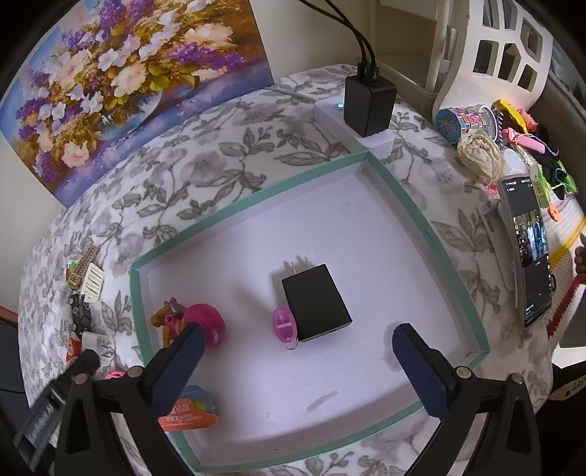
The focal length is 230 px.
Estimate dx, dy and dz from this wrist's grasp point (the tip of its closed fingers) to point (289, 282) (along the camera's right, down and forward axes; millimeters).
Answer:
(-7, -18, 42)

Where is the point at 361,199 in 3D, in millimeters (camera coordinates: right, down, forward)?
(66, -60, 218)

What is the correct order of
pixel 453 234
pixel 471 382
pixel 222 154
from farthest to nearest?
pixel 222 154
pixel 453 234
pixel 471 382

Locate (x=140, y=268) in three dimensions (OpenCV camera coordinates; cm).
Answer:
(-17.6, 1.2, 20.9)

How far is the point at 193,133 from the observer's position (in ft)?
1.01

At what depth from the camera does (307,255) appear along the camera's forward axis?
20.6 cm

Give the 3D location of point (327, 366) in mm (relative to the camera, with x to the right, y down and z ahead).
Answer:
(25, 90, 170)

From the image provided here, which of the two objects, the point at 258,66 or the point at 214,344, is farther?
the point at 258,66

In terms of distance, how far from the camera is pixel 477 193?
0.21 meters

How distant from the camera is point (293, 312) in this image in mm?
162

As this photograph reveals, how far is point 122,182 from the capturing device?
0.30 meters

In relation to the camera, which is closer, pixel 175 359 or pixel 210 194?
pixel 175 359

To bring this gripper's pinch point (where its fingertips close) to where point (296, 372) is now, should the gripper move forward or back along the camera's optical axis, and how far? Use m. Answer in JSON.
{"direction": "forward", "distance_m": 0.042}

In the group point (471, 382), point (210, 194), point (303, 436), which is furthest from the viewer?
point (210, 194)

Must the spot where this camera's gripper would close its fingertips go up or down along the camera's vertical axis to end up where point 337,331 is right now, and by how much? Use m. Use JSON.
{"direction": "down", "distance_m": 0.025}

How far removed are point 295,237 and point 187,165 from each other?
20.4 centimetres

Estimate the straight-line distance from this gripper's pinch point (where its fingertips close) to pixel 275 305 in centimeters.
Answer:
6.8

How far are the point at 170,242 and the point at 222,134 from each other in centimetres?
18.9

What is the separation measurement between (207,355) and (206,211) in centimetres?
15.8

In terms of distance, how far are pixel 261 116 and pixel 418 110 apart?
0.933ft

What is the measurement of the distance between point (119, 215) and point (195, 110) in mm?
233

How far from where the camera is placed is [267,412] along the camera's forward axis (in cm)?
16.1

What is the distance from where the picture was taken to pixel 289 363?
6.88 inches

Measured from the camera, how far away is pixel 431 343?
0.532 feet

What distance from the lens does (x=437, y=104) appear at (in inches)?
8.89

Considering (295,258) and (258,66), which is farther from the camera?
(258,66)

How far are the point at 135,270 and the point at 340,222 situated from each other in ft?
0.74
